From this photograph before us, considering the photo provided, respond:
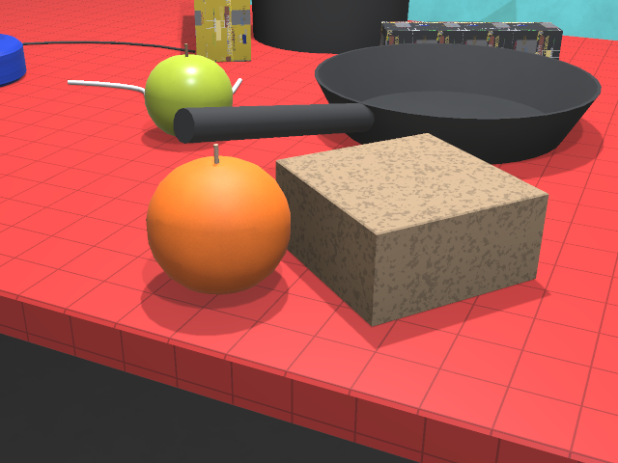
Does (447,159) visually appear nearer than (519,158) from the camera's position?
Yes

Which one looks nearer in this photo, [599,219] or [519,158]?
[599,219]

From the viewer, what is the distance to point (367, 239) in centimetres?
40.0

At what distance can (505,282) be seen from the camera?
0.450 meters

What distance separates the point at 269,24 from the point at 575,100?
1.326ft

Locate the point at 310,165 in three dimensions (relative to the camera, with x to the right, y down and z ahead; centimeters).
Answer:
(0.1, -3.9, 47.1)

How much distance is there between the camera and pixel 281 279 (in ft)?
1.505

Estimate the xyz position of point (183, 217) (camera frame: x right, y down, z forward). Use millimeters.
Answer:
(-63, -7, 403)

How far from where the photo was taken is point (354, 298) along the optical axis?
1.391 feet

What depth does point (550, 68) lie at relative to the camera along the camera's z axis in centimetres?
74.1

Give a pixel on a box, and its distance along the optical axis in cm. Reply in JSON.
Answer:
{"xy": [410, 225], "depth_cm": 40.0}

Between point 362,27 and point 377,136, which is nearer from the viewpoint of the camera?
point 377,136

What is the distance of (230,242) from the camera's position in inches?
15.84

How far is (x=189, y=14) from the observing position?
1137mm

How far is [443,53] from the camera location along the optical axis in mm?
793

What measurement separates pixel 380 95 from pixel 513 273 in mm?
362

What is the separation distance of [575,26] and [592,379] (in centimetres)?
85.5

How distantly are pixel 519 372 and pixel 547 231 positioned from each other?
162mm
